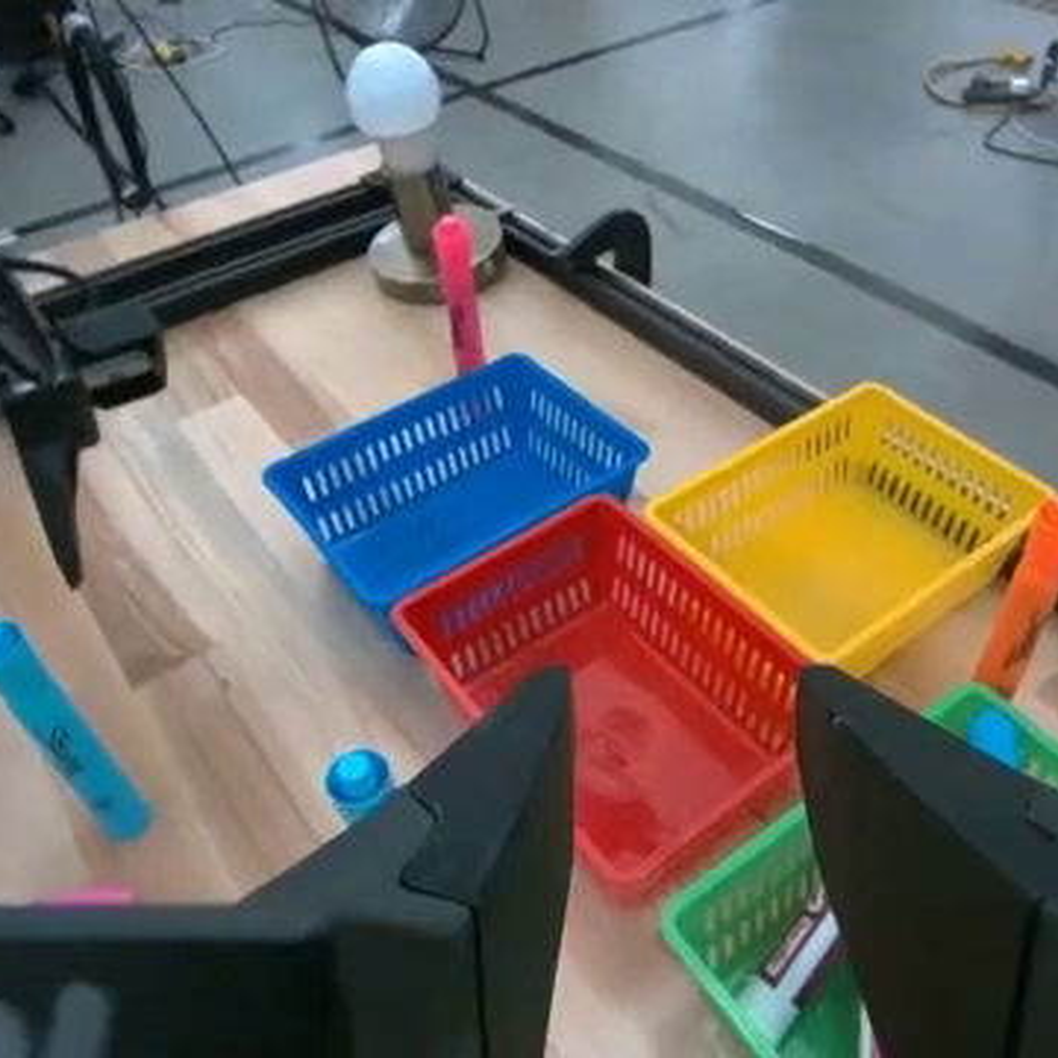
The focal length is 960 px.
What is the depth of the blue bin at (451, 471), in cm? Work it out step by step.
Physical span ~ 15.6 cm
Opposite edges: (323, 552), (589, 400)
Span in the image = sqrt((589 - 323)**2 + (552 - 400)**2) = 306 px
Depth = focal length * physical span / span in the image = 960 * 15.6 / 306 = 48.9 cm
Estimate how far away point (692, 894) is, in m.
0.296
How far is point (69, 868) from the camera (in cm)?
37.2
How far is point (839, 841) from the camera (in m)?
0.092
